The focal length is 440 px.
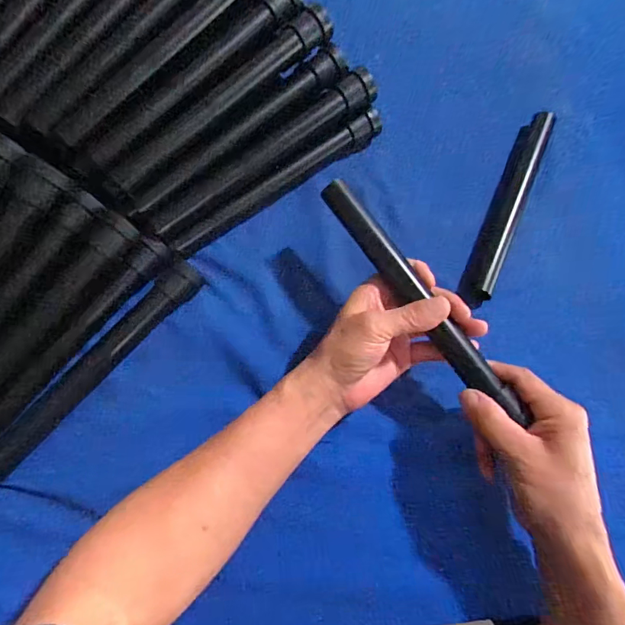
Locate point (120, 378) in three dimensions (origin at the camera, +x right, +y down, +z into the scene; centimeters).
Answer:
(-16.7, 5.8, 38.3)

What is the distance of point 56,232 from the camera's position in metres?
0.36

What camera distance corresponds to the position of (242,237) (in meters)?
0.42

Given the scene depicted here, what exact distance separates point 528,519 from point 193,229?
1.184 feet

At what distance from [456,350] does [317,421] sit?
0.12 metres

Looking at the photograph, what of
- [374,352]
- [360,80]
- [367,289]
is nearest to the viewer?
[374,352]

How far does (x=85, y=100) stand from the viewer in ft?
1.26

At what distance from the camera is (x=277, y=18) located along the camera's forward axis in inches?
15.79

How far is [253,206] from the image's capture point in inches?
16.57

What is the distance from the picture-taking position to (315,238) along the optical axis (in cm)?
43.6

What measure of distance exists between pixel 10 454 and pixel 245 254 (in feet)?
0.84

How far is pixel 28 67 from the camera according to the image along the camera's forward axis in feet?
1.26

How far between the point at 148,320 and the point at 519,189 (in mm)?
379

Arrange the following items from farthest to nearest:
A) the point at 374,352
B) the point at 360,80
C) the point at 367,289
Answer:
1. the point at 360,80
2. the point at 367,289
3. the point at 374,352

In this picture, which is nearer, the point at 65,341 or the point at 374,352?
the point at 374,352

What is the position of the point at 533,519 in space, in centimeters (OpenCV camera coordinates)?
(16.1, 15.1, 32.1)

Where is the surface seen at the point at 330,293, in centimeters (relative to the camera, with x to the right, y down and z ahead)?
(1.7, -1.8, 42.0)

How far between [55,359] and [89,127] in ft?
0.66

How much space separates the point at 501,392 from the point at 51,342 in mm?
368

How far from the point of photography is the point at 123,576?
0.938 ft

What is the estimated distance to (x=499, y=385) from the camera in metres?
0.34

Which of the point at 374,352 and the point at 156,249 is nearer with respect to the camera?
the point at 374,352
